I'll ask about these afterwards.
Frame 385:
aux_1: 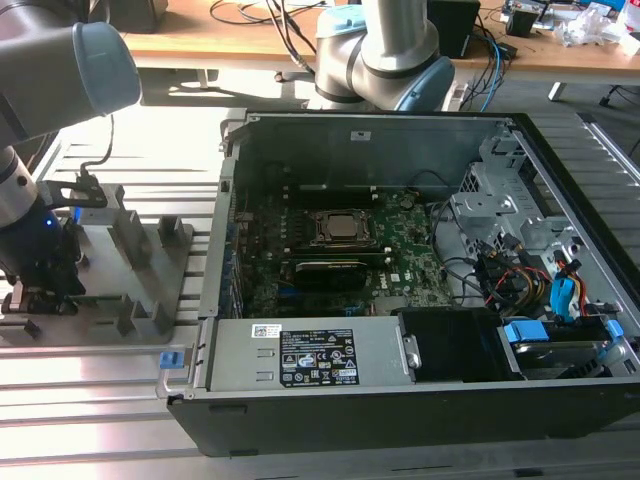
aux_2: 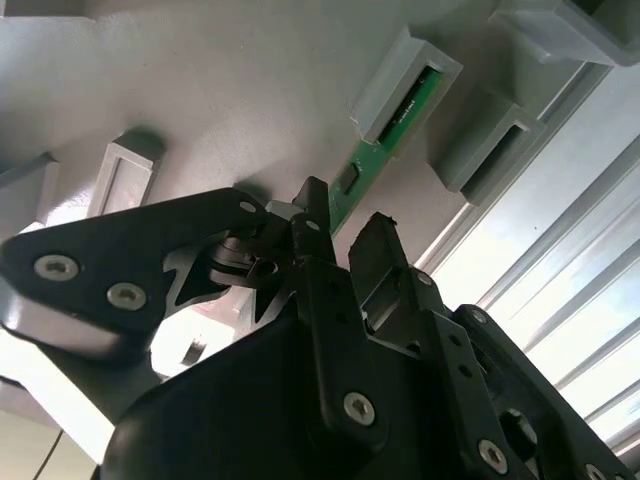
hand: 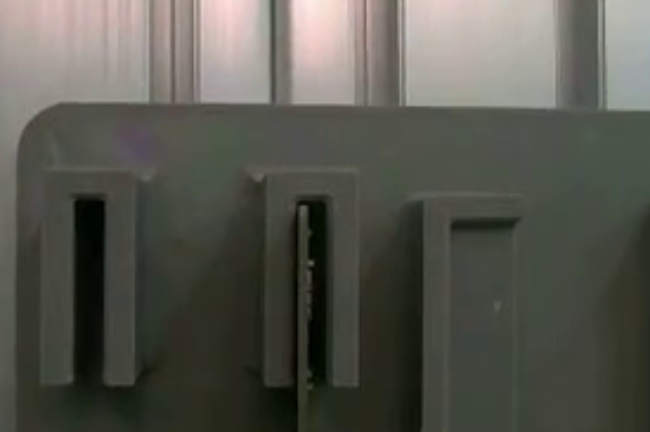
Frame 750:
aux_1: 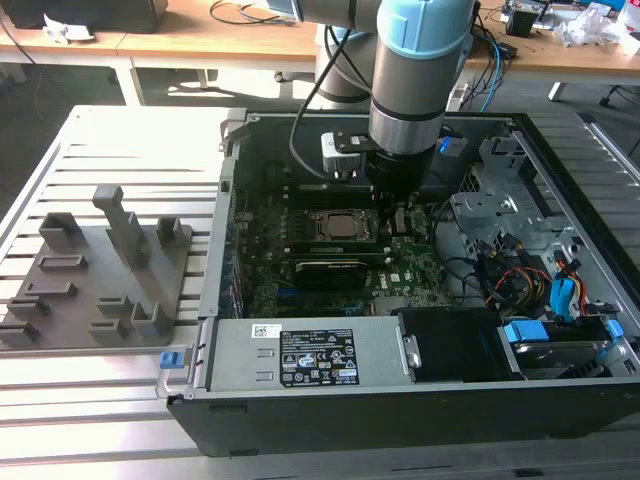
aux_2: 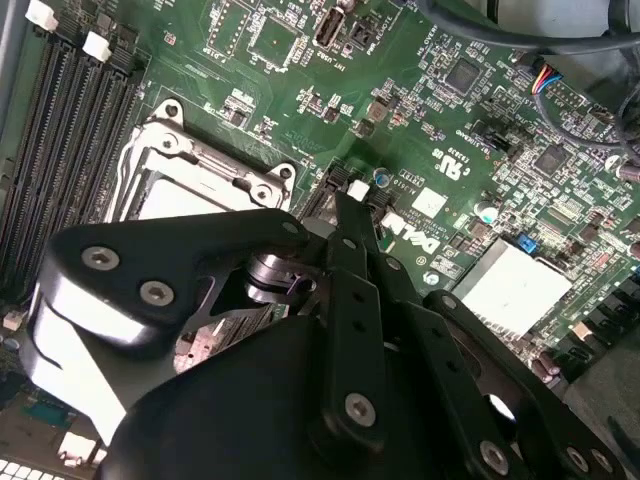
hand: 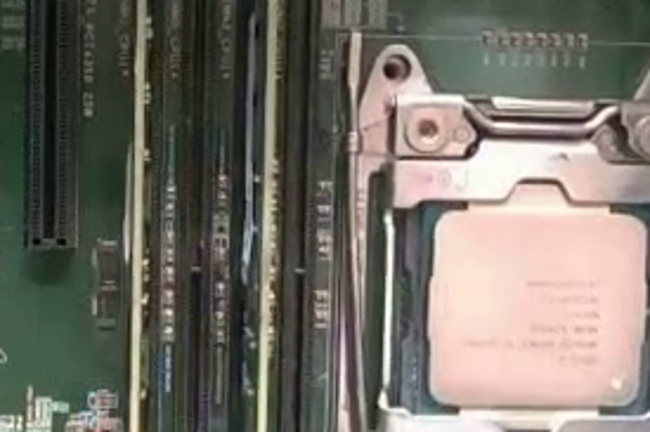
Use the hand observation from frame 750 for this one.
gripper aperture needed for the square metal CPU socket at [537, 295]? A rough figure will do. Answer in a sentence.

I'd put it at 0.04 meters.

